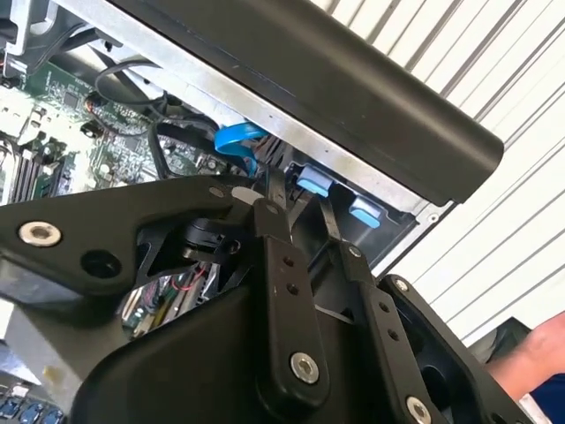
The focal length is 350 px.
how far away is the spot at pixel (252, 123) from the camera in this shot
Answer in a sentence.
Along the camera's viewing axis, the spot at pixel (252, 123) is 159 millimetres out.
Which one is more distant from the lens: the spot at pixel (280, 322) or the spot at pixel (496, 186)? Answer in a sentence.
Between the spot at pixel (280, 322) and the spot at pixel (496, 186), the object deeper in the scene is the spot at pixel (496, 186).
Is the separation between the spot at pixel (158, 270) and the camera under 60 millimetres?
no
